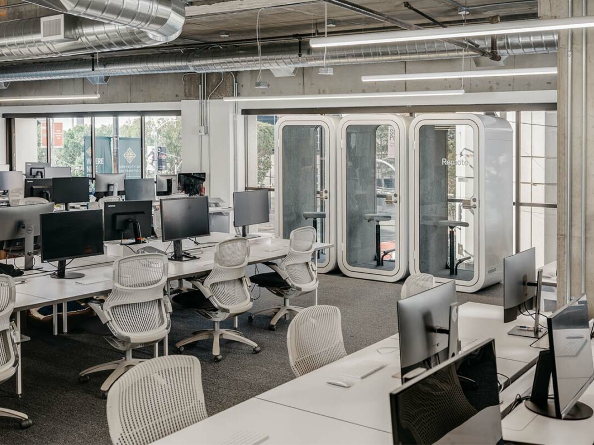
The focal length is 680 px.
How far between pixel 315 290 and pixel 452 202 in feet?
9.03

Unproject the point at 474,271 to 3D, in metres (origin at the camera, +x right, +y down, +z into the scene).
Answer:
(2.30, 0.63, 8.81)

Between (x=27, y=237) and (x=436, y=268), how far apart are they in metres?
5.47

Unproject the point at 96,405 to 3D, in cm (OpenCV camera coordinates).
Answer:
(-143, 131, 479)

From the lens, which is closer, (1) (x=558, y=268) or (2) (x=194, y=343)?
(1) (x=558, y=268)

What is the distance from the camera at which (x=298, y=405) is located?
117 inches

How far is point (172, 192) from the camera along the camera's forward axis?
11958 mm

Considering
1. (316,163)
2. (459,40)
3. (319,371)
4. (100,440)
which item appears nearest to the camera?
(319,371)

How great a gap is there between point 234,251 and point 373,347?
224 centimetres

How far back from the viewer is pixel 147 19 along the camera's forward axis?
19.2 feet

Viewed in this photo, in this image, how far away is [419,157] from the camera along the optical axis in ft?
29.7

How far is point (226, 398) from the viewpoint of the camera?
16.3 feet

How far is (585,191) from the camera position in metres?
5.03

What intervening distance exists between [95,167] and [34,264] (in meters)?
9.95

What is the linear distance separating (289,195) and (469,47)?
137 inches

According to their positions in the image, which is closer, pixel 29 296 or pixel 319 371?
pixel 319 371

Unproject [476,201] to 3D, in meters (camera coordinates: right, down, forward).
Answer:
(2.29, -0.26, 8.69)

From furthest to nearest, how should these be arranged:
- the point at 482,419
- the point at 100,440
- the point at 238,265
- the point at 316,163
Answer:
the point at 316,163 → the point at 238,265 → the point at 100,440 → the point at 482,419

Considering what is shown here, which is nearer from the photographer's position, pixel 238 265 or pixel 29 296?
pixel 29 296

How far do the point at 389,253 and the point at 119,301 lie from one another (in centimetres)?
567

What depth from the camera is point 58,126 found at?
1657cm

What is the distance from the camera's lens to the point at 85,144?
15930 mm

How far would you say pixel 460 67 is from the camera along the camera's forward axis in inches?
398
